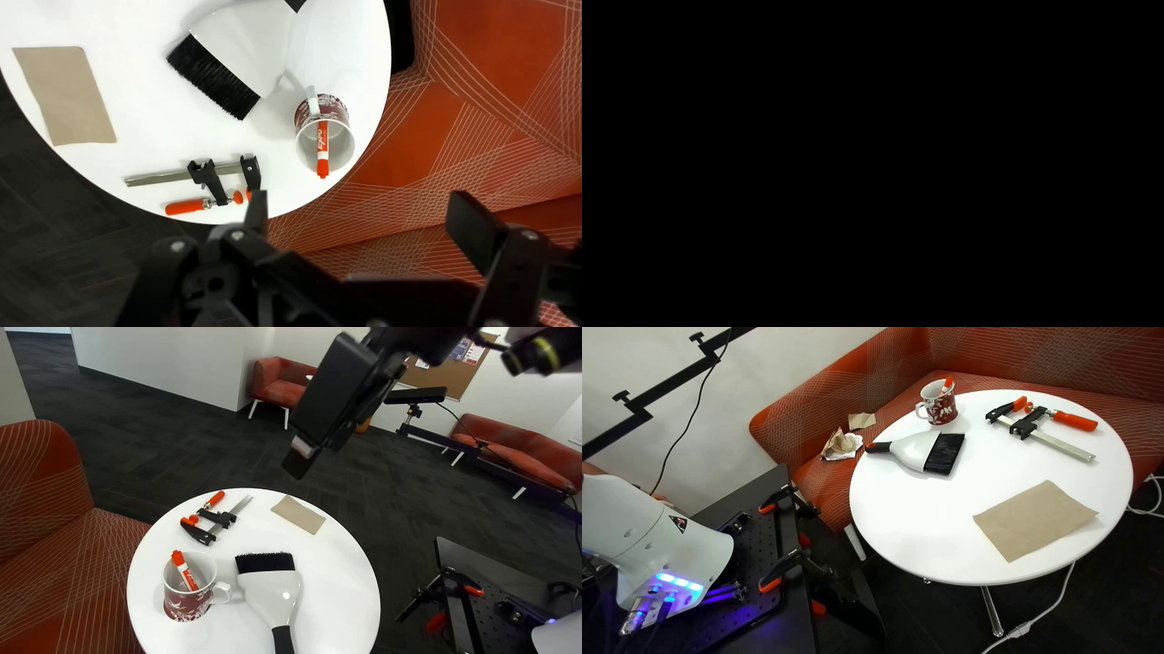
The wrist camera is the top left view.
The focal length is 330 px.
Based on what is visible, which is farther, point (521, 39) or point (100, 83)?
point (521, 39)

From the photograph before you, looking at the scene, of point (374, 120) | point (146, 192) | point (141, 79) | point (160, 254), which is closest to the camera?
point (160, 254)

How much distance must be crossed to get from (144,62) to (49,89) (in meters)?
0.164

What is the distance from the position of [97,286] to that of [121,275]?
0.206m

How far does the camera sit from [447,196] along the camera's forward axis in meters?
1.038

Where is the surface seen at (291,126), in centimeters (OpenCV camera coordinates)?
(-0.5, -6.6, 56.6)

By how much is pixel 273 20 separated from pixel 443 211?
0.878 meters

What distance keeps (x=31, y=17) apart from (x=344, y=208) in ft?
2.851

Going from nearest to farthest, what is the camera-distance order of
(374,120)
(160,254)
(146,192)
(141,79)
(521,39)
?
(160,254) < (141,79) < (374,120) < (146,192) < (521,39)

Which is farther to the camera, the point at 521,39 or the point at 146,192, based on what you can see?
the point at 521,39

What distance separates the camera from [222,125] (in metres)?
0.562

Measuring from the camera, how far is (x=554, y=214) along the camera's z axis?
1016 millimetres

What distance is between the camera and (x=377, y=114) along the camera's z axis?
56.4 cm

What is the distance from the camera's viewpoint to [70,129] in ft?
1.834

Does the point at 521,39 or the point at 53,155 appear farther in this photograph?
the point at 53,155

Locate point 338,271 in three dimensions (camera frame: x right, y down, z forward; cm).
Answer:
(14.8, 35.8, 111.5)

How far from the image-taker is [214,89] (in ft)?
1.659

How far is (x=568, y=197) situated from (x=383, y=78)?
2.983 ft

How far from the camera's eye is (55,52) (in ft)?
1.606

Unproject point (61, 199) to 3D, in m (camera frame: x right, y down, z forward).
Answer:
(-1.103, 0.166, 1.580)

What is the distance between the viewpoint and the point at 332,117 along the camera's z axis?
0.469 metres

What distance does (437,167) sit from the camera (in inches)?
38.55

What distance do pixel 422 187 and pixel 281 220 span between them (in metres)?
0.455
